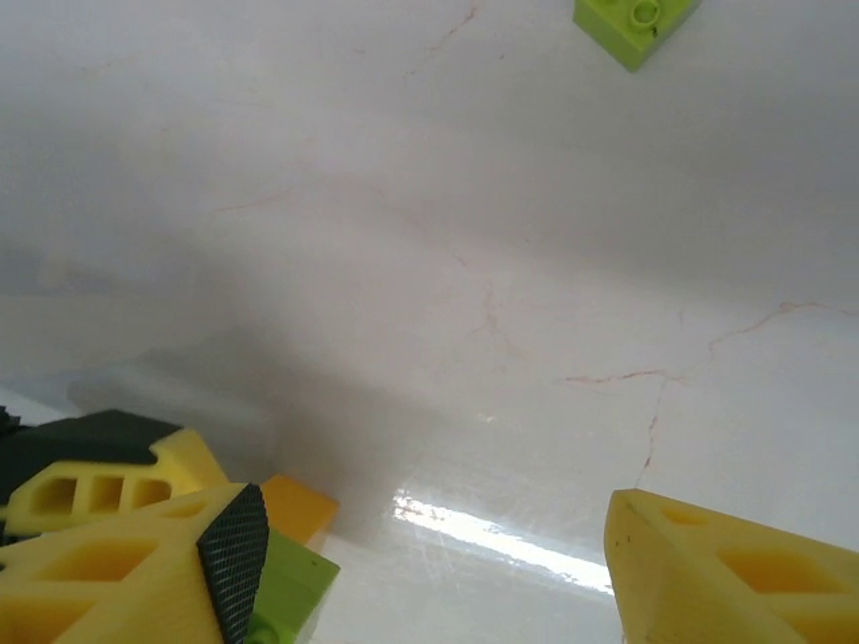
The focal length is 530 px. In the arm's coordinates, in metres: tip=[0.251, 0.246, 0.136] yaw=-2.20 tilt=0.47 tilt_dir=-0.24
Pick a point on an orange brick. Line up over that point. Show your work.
Orange brick: pixel (298, 507)
Going straight down, the gripper lands at: (490, 395)
Error right in the picture ≈ -0.076 m
Error up in the picture ≈ -0.047 m
Picture right, in the arm's axes = (cos(yaw), sin(yaw)) = (cos(-2.20), sin(-2.20)) = (-0.589, -0.808)
Picture up, in the arm's axes = (-sin(yaw), cos(yaw)) = (0.808, -0.589)
Move = error right × picture right + error up × picture up = -0.076 × (-0.589, -0.808) + (-0.047) × (0.808, -0.589) = (0.007, 0.089) m
New position = tip + move = (0.251, 0.246) + (0.007, 0.089) = (0.258, 0.335) m
Distance to move = √(0.007² + 0.089²) = 0.089 m
Lined up already (within 0.02 m)? 0.089 ≥ 0.02, so no
